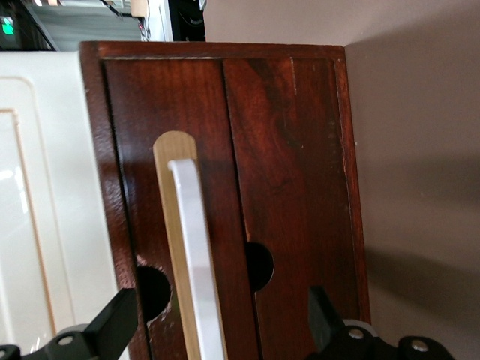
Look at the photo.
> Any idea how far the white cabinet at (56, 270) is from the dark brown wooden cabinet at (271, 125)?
It comes to 18.1 centimetres.
